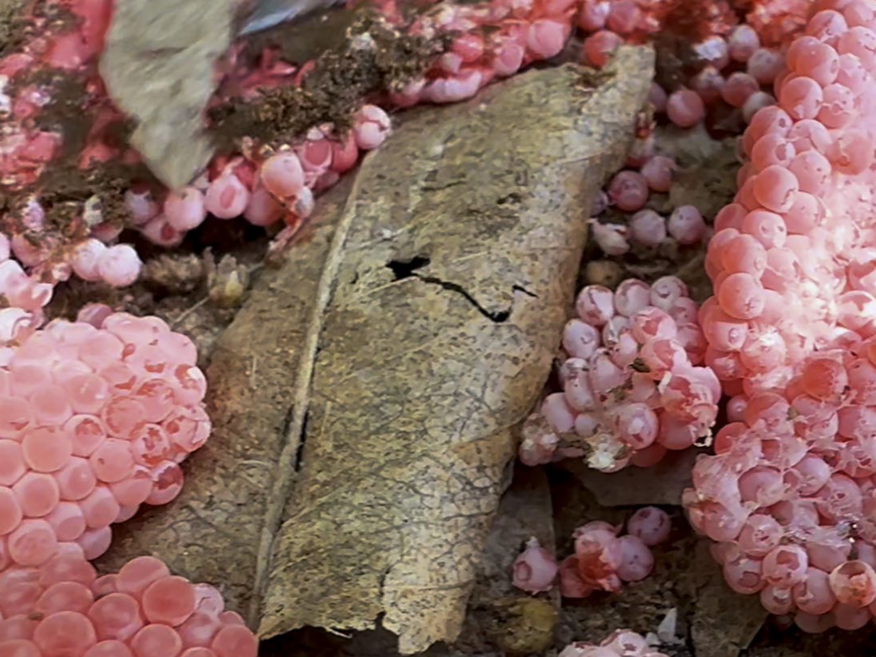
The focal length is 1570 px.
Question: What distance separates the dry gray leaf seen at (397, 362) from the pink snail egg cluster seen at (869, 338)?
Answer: 0.033 m

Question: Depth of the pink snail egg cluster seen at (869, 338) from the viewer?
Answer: 0.110 m

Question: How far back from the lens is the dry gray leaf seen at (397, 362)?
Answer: 0.111 m

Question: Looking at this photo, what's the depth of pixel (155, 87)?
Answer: 0.130 m

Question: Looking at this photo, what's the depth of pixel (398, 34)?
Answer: 0.130 m

